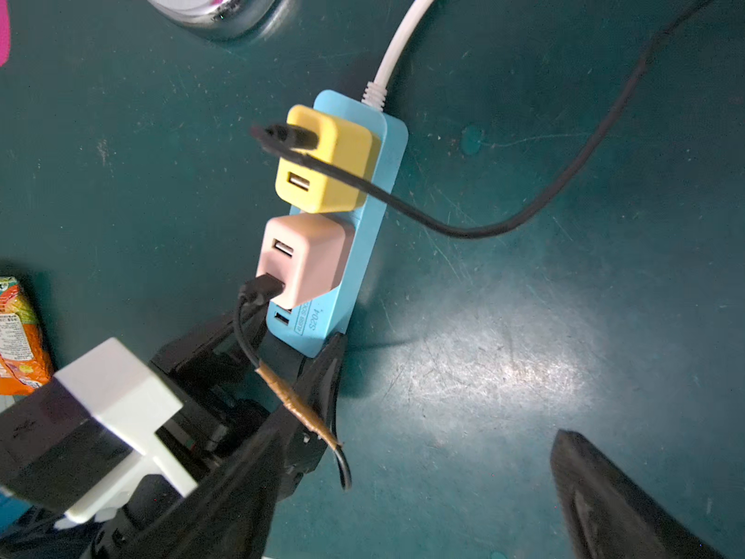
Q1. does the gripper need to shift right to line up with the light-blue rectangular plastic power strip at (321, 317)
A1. No

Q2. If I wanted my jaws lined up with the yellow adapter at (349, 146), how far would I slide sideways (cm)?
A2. Compared with the fingertips, the yellow adapter at (349, 146) sits off to the side by 2.9 centimeters to the left.

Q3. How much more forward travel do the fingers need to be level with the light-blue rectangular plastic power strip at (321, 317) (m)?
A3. Only counting the approach direction, the light-blue rectangular plastic power strip at (321, 317) is forward of the fingertip plane by 0.119 meters.

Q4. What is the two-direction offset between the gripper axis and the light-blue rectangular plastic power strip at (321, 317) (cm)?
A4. In the tool frame, pointing the fingers straight at the light-blue rectangular plastic power strip at (321, 317) calls for a shift of 6.0 centimeters to the left and 3.4 centimeters down.

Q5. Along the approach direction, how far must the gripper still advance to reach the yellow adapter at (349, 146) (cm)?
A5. The along-axis distance from the fingertips to the yellow adapter at (349, 146) works out to 9.9 centimeters.

